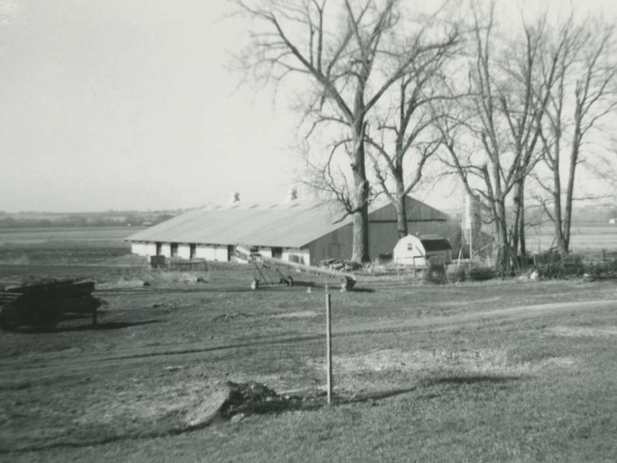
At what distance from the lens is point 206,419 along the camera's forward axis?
9.33 meters

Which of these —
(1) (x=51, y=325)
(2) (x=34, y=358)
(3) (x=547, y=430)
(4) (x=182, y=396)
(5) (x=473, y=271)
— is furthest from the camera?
(5) (x=473, y=271)

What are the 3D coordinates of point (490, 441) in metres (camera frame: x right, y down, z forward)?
(2.11, 2.44, 7.49)

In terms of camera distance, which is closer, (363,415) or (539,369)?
(363,415)

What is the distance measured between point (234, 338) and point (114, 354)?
3039mm

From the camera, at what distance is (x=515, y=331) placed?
52.9ft

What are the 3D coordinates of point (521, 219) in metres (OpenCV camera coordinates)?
(13.31, -0.77, 40.25)

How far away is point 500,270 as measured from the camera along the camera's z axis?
107 feet

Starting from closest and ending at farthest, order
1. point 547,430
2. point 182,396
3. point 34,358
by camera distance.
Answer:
point 547,430 < point 182,396 < point 34,358

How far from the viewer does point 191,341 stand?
642 inches

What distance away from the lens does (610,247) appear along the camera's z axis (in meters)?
61.8

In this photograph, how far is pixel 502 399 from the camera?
31.2ft

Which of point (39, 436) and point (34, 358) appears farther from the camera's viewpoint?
point (34, 358)

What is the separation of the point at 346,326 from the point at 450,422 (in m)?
9.87

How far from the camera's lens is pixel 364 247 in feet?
137

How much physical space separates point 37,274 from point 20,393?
3188 centimetres

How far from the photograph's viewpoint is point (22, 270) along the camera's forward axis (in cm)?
4708

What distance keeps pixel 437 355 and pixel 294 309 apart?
9.61 meters

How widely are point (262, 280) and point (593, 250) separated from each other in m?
31.0

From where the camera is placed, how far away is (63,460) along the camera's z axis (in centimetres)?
802

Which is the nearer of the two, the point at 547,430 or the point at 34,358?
the point at 547,430

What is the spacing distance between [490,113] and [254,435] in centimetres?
2925

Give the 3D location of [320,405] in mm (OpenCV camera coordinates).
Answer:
(182, 2613, 9848)
